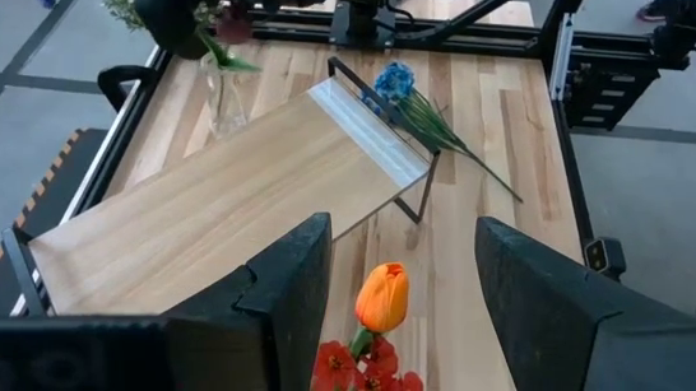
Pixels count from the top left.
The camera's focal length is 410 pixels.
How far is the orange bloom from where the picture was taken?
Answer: 11.0 inches.
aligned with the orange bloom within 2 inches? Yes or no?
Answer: No.
